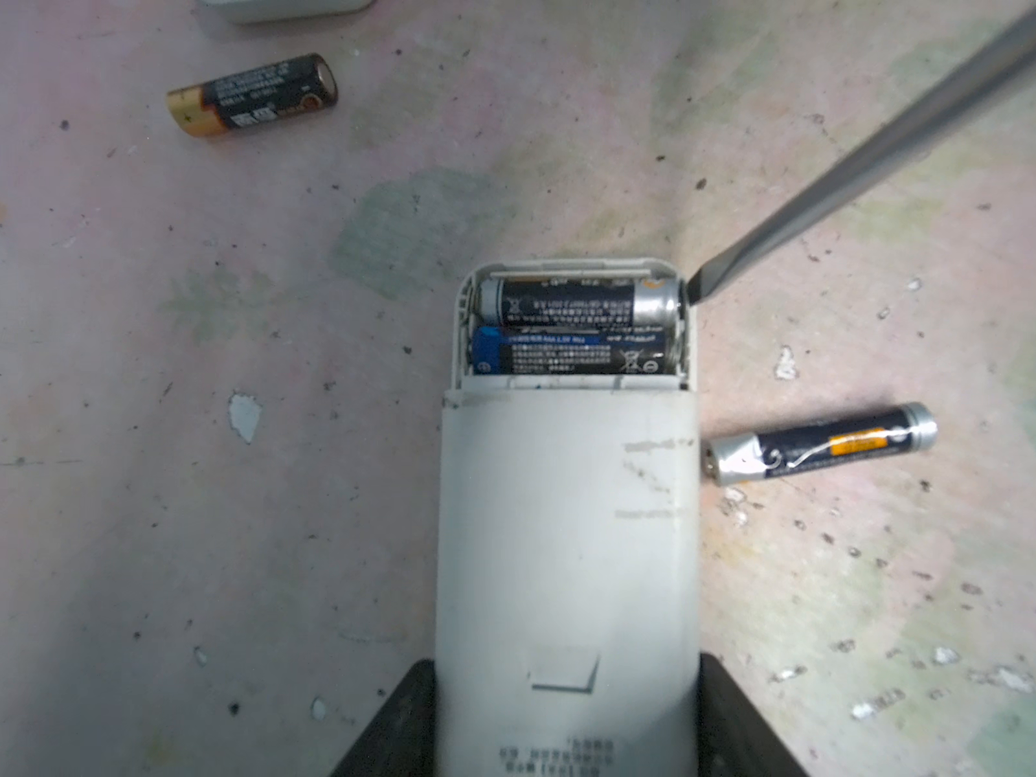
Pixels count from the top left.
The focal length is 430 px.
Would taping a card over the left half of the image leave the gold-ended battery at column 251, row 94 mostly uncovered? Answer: No
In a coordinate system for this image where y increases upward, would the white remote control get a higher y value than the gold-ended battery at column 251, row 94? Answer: No
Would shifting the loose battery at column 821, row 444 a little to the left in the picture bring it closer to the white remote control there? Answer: Yes
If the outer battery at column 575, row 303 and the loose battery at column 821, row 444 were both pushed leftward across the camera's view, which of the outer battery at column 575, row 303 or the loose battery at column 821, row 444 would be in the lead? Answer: The outer battery
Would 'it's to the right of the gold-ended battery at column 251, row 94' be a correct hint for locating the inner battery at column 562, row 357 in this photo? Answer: Yes
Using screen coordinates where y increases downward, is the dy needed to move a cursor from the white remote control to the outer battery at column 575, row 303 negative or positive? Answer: Negative
